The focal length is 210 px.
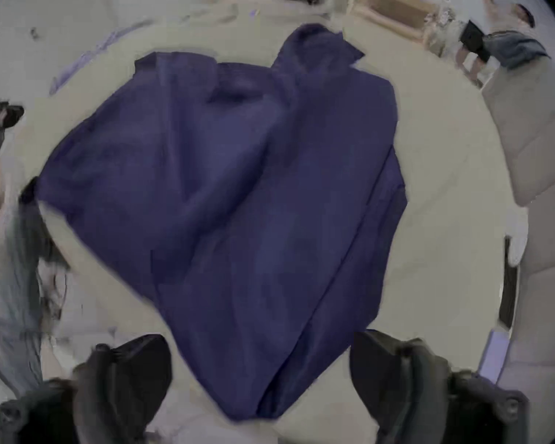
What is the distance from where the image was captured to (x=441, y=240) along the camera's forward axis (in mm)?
233

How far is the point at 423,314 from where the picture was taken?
195 millimetres

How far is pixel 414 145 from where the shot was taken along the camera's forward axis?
30.1cm

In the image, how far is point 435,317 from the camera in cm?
19.3

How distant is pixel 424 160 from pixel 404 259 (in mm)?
188

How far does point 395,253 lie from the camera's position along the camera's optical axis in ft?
0.735

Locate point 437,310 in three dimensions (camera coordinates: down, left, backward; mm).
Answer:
(104, -203, -196)

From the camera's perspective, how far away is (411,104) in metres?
0.360

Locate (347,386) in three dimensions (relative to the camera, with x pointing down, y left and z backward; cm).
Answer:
(16.9, -7.8, -16.5)

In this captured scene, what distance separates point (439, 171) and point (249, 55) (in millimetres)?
482

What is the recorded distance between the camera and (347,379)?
0.552ft

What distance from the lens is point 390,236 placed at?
23.3cm

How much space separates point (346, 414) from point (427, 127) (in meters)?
0.497

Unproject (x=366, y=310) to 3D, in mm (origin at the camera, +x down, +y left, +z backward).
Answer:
(95, -100, -203)

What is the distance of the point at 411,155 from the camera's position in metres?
0.290
